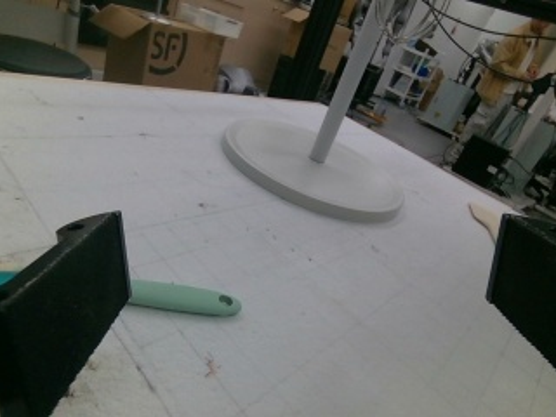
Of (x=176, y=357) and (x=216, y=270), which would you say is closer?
(x=176, y=357)

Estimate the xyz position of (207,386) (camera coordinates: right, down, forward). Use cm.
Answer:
(-3.0, 7.6, 16.0)

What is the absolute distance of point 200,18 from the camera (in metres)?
1.94

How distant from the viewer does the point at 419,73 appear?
168.36 inches

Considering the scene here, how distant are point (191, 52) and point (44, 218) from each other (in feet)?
5.93

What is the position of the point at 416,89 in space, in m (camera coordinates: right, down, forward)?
(1.587, -1.371, 4.356)

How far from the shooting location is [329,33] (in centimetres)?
141.6

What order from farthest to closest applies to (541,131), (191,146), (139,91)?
(541,131) > (139,91) > (191,146)

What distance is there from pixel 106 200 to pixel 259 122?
25.6 cm

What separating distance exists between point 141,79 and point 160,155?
1540 millimetres

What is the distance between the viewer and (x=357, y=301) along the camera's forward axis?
0.25m

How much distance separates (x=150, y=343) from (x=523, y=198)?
3.66m

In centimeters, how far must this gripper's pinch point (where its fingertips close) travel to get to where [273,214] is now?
19.3

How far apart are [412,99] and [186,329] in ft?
15.39

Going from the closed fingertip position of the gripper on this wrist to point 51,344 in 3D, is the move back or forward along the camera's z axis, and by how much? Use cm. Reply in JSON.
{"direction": "back", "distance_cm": 5.2}

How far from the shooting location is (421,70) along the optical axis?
4273mm

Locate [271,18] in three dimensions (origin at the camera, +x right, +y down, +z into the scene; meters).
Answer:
(-0.052, -1.555, 3.067)

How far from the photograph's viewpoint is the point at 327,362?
0.20m

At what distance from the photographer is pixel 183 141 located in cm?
37.0

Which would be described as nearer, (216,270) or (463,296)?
(216,270)

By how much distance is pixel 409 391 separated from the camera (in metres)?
0.20

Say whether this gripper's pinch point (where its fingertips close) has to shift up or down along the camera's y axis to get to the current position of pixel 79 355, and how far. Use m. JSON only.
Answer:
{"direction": "down", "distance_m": 0.021}

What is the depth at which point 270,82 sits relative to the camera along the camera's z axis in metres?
3.32

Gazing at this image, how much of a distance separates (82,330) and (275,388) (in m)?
0.12

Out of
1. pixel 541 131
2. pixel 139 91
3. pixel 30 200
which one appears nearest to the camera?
pixel 30 200

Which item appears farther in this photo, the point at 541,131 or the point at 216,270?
the point at 541,131

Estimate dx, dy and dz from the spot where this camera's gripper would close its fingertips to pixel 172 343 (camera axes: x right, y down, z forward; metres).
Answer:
(-0.056, 0.055, 0.059)
